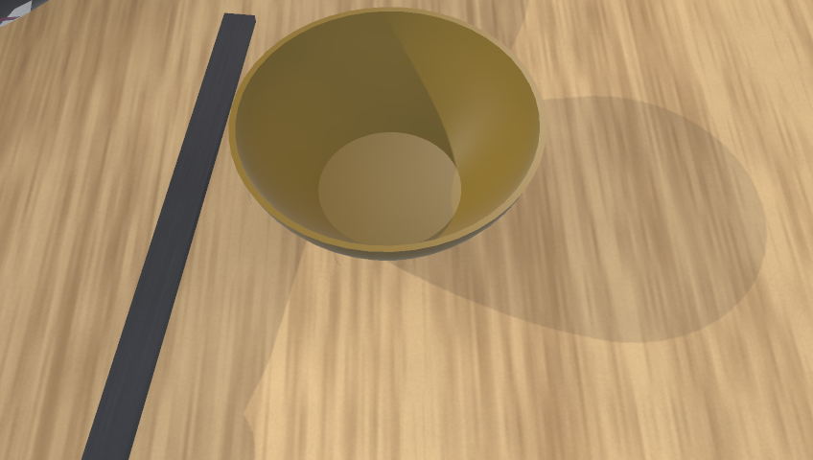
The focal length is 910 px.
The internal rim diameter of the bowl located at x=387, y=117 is 8.5 cm.
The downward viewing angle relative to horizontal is 57 degrees.
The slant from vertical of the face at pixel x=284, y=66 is 24 degrees.
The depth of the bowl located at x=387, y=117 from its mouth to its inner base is 3.3 cm.
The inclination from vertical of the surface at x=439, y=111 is 38 degrees.
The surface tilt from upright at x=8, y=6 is 25 degrees.
